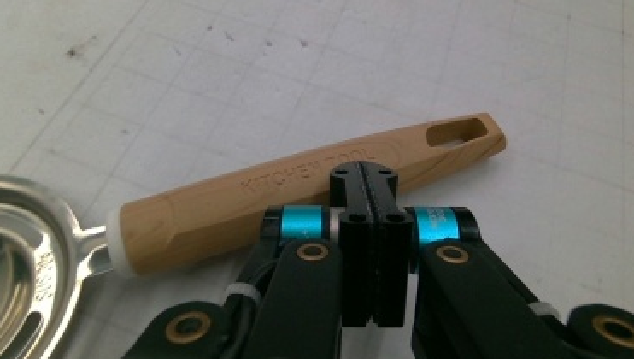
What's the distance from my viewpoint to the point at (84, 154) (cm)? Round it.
It's about 12 centimeters away.
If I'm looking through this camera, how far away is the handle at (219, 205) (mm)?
99 millimeters or so.
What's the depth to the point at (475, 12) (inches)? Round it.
It's 6 inches away.
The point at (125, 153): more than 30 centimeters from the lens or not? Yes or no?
No
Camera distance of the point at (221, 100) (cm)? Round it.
Maybe 13 centimeters.
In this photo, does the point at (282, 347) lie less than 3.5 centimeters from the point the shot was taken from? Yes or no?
No
